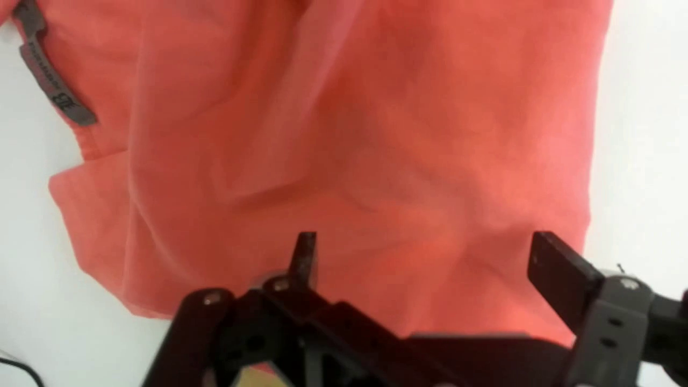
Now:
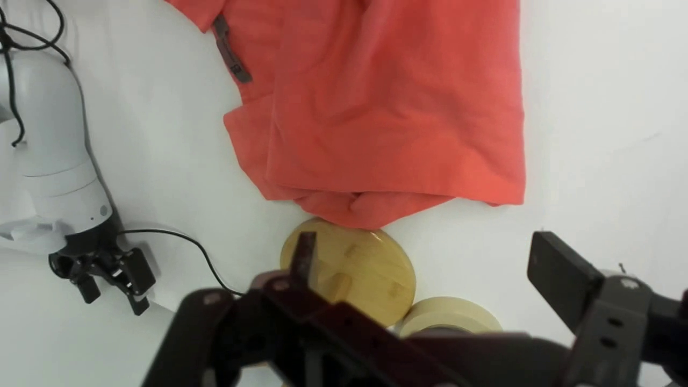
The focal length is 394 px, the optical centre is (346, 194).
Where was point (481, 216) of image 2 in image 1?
hidden
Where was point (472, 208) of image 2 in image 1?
hidden
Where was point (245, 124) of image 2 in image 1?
[88, 196]
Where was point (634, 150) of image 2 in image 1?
out of view
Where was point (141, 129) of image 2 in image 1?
out of view
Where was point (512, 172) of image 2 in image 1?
hidden
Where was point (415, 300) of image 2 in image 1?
out of view
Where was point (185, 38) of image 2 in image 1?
out of view
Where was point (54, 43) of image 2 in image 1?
out of view
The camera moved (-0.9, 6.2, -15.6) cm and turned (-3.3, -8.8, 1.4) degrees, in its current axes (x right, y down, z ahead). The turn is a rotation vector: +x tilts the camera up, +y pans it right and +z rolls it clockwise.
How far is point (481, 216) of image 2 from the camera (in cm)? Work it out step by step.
In image 1: hidden, so can't triangulate
Depth ≈ 38.3 cm
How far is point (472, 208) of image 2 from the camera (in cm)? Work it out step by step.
In image 1: hidden, so can't triangulate
Depth ≈ 38.2 cm
